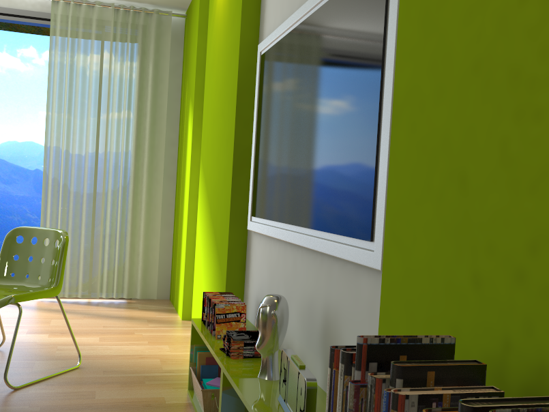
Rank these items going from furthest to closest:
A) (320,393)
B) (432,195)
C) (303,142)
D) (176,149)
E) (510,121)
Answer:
(176,149), (303,142), (320,393), (432,195), (510,121)

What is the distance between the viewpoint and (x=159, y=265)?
18.2 ft

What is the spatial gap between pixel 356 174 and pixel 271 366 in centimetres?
77

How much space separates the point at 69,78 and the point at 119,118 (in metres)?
0.52

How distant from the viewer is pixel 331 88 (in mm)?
2022

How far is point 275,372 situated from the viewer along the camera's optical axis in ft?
6.94

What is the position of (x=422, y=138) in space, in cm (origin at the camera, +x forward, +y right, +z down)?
(129, 31, -14)

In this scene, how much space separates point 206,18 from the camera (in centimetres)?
469

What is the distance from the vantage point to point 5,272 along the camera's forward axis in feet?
11.3

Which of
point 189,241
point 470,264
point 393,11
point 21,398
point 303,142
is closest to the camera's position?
point 470,264

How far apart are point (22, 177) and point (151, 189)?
6599 mm

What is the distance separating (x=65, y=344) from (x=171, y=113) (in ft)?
8.08

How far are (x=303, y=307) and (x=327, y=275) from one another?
0.91 ft

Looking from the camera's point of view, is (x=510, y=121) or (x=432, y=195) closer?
(x=510, y=121)

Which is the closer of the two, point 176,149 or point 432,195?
point 432,195

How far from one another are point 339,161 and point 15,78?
1041 centimetres

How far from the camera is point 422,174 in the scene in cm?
128

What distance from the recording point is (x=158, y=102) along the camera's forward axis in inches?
211

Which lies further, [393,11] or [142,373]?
[142,373]

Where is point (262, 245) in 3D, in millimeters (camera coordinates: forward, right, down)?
(2886, -56, 191)

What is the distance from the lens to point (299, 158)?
231cm

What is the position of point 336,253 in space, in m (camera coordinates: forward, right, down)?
(1.90, 0.19, 0.15)

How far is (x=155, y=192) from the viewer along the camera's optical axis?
5.39 m
